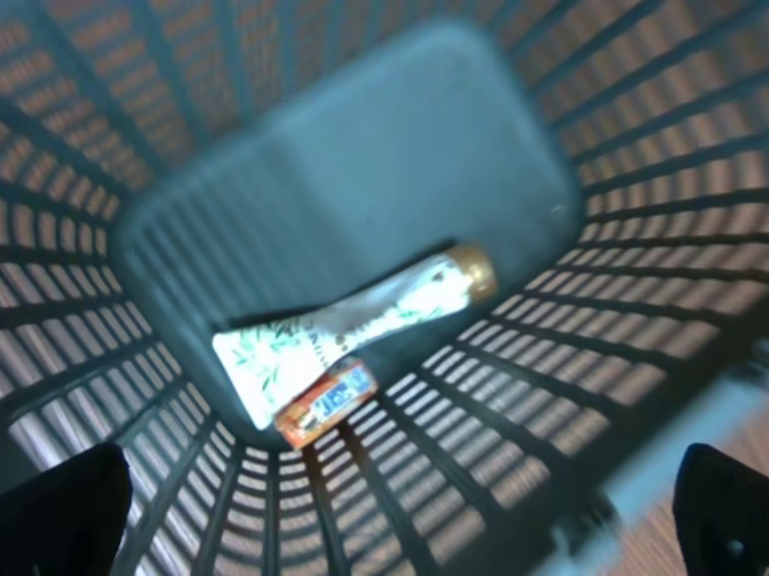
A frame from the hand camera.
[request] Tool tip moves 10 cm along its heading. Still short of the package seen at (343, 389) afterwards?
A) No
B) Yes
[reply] B) Yes
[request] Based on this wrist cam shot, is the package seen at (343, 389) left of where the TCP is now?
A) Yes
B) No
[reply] A) Yes
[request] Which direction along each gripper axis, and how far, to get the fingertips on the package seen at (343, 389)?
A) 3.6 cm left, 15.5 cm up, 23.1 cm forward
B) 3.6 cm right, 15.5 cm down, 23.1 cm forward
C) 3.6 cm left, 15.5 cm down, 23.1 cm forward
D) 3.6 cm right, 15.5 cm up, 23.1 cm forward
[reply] C) 3.6 cm left, 15.5 cm down, 23.1 cm forward
